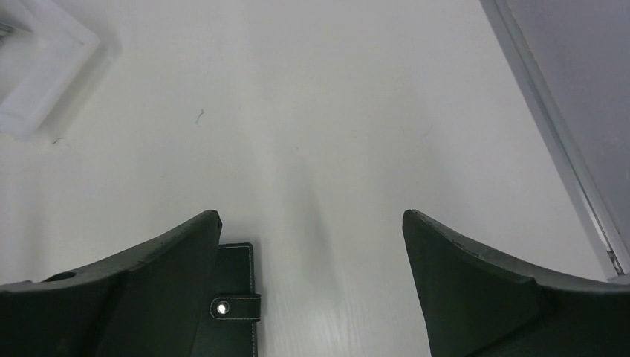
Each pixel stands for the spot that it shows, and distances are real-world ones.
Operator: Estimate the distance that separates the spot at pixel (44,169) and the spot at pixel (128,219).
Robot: 9.7 cm
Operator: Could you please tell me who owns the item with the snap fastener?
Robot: I'm afraid the photo doesn't show who owns it.
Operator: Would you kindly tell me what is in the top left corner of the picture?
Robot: It is part of a clear or whitish translucent plastic object, possibly a container, only partly in view.
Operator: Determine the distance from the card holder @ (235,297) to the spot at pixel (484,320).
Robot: 22.8 cm
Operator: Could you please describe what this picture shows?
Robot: It shows a pale, smooth surface with two dark gripper fingers at the lower edge, a black item with a snap-fastened strap partly behind the left one, a translucent plastic object at the top left, and a grey strip or edge along the right.
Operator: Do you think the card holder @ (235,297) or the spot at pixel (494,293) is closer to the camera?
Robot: The spot at pixel (494,293)
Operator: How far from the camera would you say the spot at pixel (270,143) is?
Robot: 32.8 cm
